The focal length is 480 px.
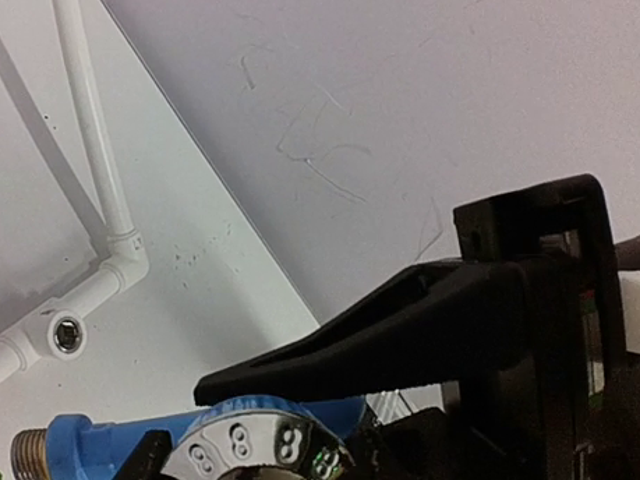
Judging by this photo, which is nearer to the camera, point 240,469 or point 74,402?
point 240,469

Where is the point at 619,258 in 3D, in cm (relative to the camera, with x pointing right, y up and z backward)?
(8.6, -0.7, -11.8)

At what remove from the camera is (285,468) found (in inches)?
3.18

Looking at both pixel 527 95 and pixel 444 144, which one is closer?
pixel 527 95

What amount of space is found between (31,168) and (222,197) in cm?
27.4

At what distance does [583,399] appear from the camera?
3.69 inches

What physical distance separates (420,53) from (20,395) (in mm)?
542

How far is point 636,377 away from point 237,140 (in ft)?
1.98

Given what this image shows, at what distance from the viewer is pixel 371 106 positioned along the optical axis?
1.881 feet

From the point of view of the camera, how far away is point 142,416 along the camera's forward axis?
0.39 metres

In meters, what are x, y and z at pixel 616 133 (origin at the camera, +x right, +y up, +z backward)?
(0.364, 0.121, -0.492)

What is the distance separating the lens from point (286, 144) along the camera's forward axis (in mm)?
625

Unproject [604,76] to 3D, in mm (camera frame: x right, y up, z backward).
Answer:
(341, 184, -472)

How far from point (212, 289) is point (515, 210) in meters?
0.47

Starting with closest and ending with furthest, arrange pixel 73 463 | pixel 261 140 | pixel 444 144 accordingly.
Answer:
pixel 73 463 → pixel 444 144 → pixel 261 140

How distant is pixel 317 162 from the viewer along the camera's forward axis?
62.4cm

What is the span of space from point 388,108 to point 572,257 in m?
0.50

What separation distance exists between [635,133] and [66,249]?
64.2 centimetres

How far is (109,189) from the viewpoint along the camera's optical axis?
1.307 ft

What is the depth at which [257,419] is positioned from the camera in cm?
8.4

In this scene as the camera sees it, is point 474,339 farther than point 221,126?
No

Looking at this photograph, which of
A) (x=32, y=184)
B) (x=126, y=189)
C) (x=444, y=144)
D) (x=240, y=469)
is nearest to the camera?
(x=240, y=469)

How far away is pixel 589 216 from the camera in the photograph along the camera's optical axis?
0.320 feet
